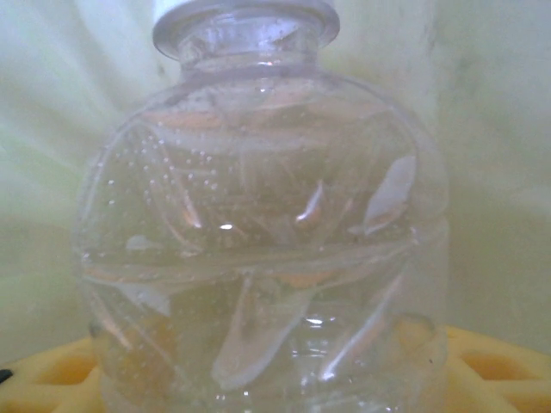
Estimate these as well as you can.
(1) Give me the range from the camera to the point at (465, 383). Measure in cm. Return JSON.
Solution: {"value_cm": 5.9}
(2) Tell me how far into the scene the point at (74, 360) sits, measured from the camera. Measure in cm. Return JSON.
Solution: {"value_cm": 7.0}
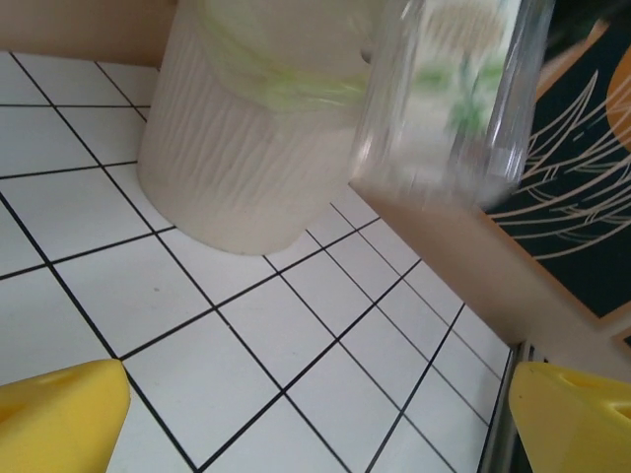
(3) Give me the range from the camera to the point at (323, 456). Measure in cm. Return JSON.
Solution: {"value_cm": 32.8}
(4) Tell me how far into the scene the point at (69, 133) sits, measured from the camera. Measure in cm. Return JSON.
Solution: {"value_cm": 41.9}
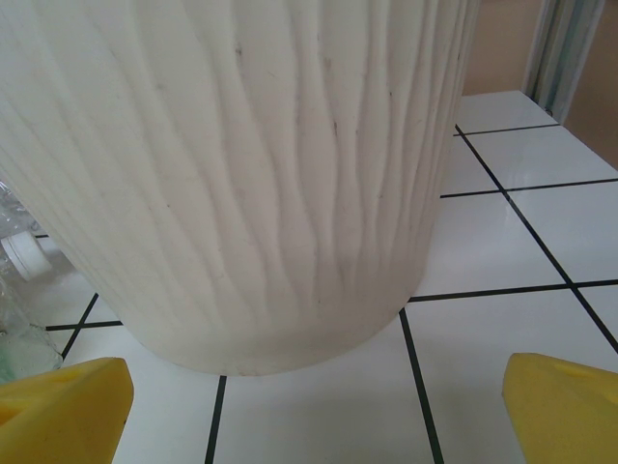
(5) Give me the range from the camera to the point at (300, 35). Measure in cm. Return JSON.
Solution: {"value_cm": 9.6}
(6) Tell me how far into the scene the point at (504, 40) sits, measured from the camera. Measure in cm. Return JSON.
Solution: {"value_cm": 42.6}
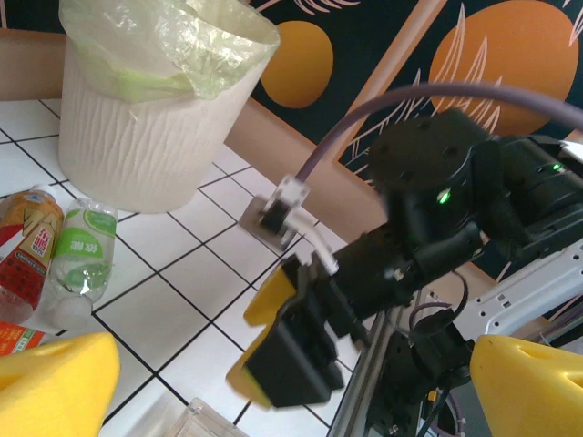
(7) Give me the range from the camera to the point at (472, 363). Measure in cm. Return JSON.
Solution: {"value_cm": 9.6}
(8) Tell me how far into the scene the point at (313, 23) sits, measured from the camera. Measure in cm. Return JSON.
Solution: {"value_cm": 72.9}
